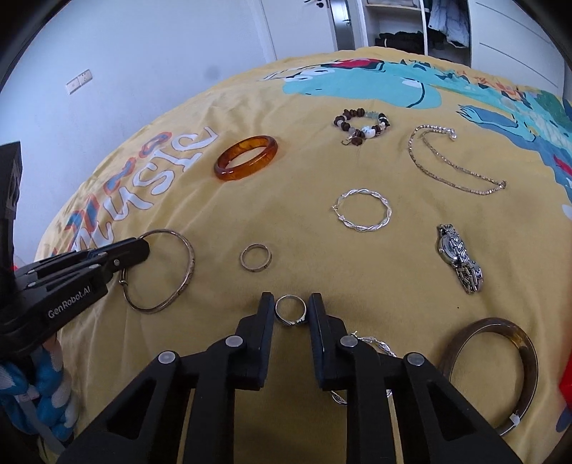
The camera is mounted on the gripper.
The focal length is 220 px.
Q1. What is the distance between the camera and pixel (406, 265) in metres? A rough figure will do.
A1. That's 0.12 m.

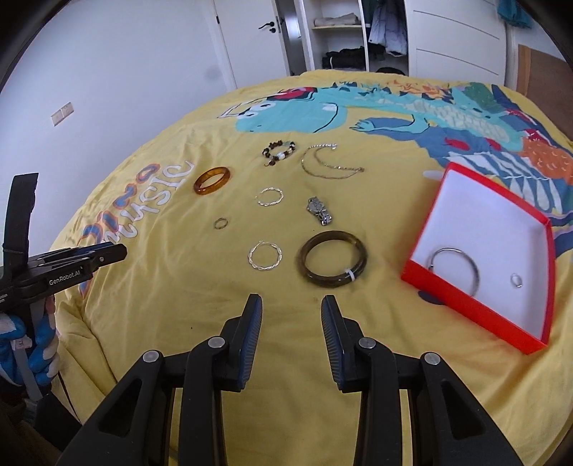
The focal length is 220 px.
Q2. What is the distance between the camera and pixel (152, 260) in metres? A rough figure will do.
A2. That's 0.28 m.

